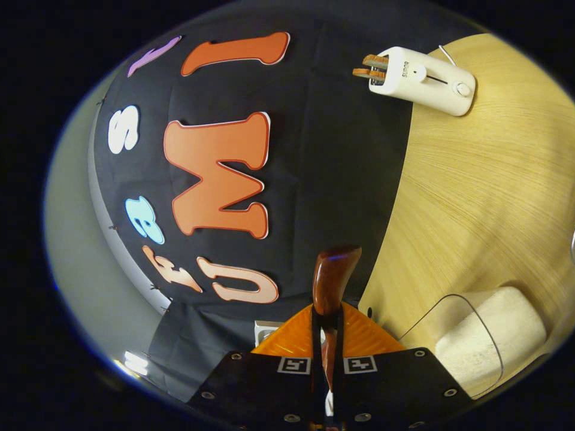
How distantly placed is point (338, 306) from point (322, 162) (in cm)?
52.8

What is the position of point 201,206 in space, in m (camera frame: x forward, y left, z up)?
(0.648, 0.313, 0.037)

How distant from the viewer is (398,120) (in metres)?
0.472

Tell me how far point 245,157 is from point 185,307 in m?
1.058

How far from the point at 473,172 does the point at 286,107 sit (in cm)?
53.0

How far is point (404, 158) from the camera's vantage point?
1.749 feet

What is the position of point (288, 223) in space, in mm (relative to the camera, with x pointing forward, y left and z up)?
(647, -2, -31)

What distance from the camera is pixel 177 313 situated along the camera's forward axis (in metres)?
0.970

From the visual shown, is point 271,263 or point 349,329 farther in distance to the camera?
point 271,263

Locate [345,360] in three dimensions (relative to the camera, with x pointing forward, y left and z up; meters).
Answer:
(0.059, -0.021, -0.073)

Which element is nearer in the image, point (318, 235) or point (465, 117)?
point (465, 117)

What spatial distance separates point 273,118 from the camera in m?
0.516

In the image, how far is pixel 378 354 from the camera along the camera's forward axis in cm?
5.8

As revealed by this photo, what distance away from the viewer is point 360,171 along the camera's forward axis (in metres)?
0.567

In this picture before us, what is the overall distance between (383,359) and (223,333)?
48.07 inches

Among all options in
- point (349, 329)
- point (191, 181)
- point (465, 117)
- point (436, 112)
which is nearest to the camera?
point (349, 329)

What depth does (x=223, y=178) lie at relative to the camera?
0.605m

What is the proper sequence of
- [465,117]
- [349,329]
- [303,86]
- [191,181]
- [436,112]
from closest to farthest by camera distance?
[349,329], [465,117], [436,112], [303,86], [191,181]

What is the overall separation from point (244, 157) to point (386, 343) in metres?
0.606

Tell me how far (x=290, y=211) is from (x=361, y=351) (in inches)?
22.57

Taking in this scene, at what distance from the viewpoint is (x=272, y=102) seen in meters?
0.493

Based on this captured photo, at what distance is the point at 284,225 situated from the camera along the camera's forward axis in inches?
25.63

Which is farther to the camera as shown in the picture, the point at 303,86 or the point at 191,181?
the point at 191,181
